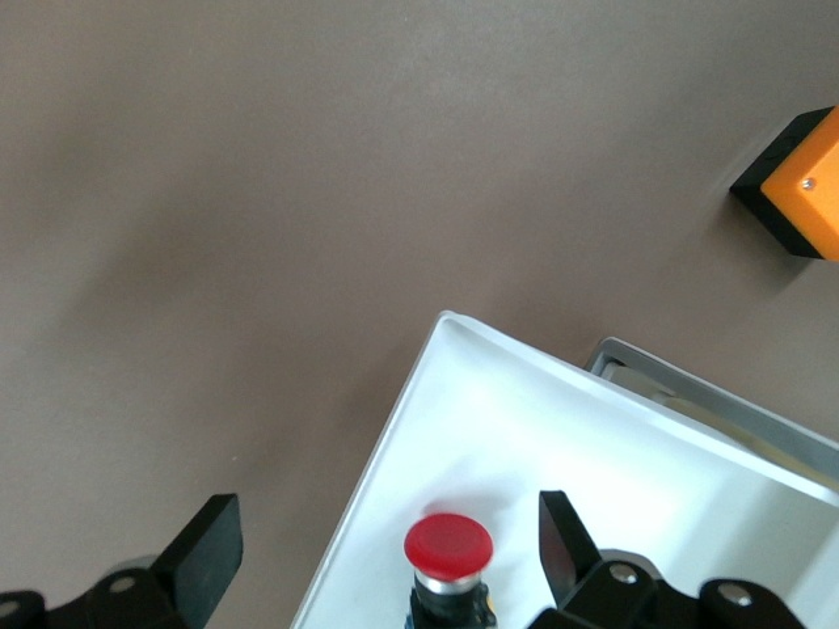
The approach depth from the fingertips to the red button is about 0.054 m.
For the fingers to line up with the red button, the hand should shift 0.022 m to the right.
